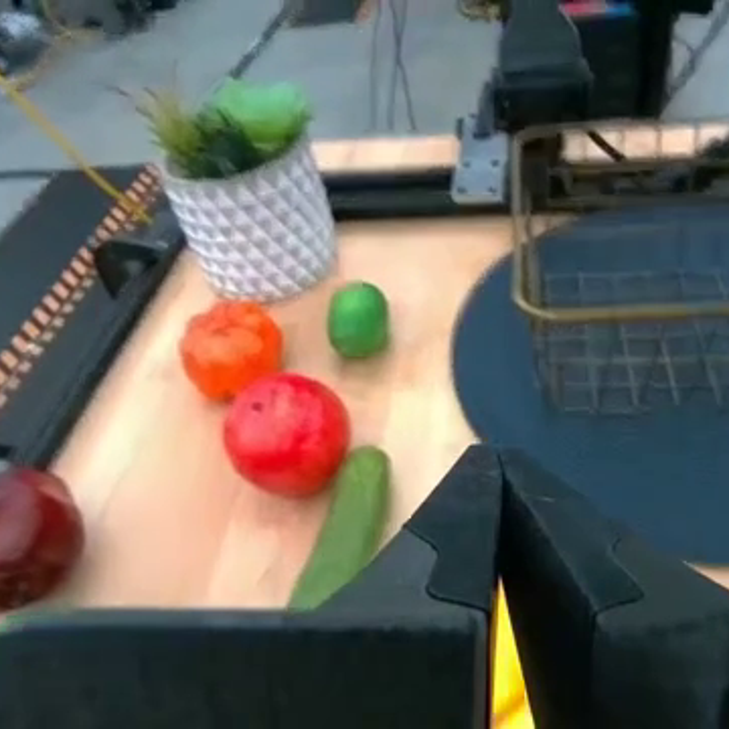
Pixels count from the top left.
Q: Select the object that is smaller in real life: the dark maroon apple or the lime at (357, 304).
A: the lime
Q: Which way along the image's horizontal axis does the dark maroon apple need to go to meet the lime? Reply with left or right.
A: right
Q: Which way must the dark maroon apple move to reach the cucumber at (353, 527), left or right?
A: right
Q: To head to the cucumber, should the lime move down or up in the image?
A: down
